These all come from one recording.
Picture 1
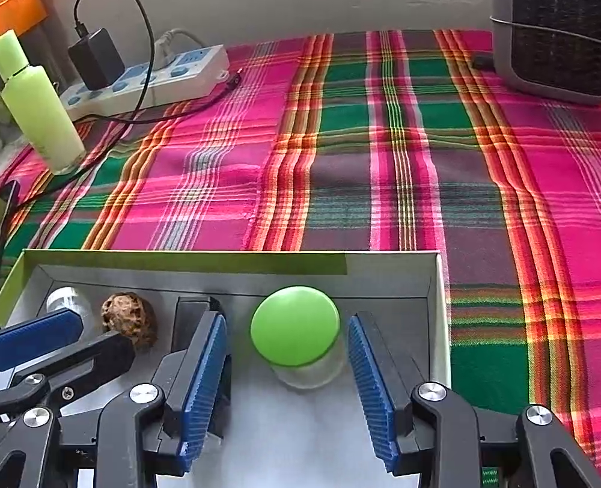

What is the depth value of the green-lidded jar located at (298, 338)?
about 13.1 cm
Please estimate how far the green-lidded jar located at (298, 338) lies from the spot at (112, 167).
about 24.3 cm
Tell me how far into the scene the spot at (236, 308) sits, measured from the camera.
about 17.9 cm
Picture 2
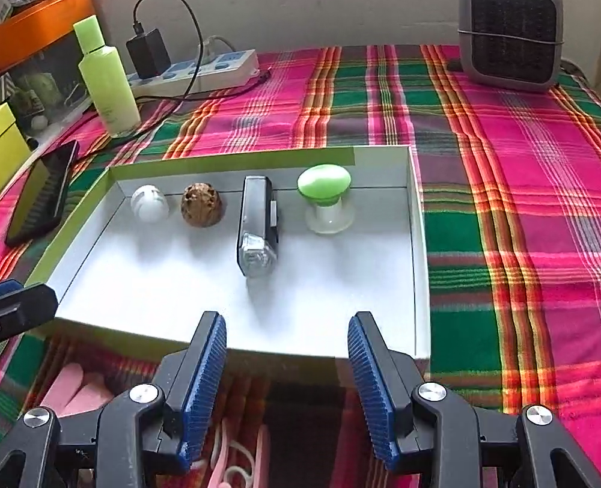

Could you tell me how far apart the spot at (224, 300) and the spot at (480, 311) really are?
about 14.4 cm
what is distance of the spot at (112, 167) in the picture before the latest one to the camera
about 28.4 cm
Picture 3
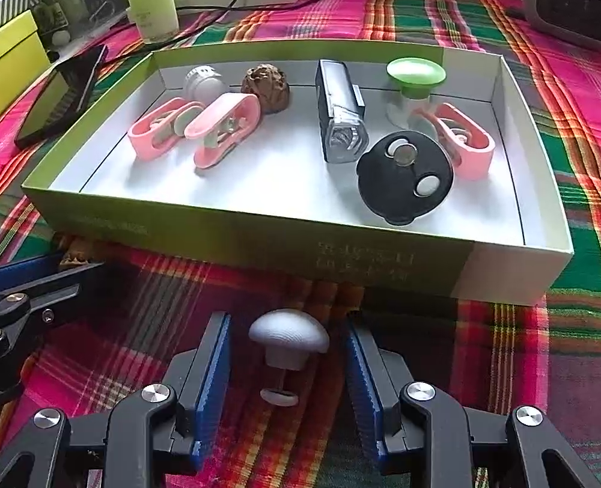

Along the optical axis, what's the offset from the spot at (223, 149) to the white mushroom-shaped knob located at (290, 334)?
about -7.9 cm
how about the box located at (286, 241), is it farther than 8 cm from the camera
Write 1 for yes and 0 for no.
1
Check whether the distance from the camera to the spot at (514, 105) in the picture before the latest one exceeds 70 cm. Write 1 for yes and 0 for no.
0
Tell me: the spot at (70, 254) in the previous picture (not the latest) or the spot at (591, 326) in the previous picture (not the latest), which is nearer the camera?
the spot at (591, 326) in the previous picture (not the latest)
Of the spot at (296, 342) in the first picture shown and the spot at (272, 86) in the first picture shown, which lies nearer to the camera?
the spot at (296, 342) in the first picture shown
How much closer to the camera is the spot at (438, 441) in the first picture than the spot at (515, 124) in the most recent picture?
9.6 cm
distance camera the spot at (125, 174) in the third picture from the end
about 27.3 cm
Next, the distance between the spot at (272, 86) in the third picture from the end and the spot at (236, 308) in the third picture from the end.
about 22.7 cm
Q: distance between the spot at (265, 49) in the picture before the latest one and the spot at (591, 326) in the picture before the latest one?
about 61.3 cm
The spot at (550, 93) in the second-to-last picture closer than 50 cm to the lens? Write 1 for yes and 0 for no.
1
